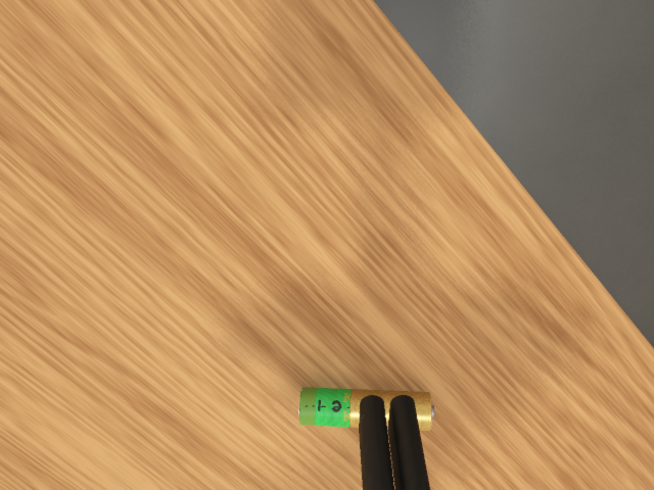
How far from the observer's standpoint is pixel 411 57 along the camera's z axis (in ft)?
0.532

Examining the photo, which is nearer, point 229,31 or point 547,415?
point 229,31

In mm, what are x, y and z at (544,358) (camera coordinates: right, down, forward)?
(81, 42, 202)

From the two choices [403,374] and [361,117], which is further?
[403,374]

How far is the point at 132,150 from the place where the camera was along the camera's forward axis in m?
0.183

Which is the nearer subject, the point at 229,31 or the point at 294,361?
the point at 229,31

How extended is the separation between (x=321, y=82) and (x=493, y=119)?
0.055 metres

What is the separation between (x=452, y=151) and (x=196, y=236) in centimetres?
9.3

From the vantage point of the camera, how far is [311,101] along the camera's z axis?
0.171 metres

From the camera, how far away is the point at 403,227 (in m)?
0.185

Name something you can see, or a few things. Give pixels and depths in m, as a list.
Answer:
- battery [346,406]: 0.204 m

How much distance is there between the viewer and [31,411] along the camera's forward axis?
0.238m

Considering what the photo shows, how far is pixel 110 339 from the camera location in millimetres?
217

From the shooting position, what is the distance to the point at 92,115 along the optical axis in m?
0.179

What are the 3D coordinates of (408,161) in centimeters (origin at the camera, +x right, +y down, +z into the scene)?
(2.6, -2.7, 17.6)

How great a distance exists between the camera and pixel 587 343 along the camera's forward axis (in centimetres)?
19.7

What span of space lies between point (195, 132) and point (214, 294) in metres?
0.061

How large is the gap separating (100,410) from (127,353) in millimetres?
35
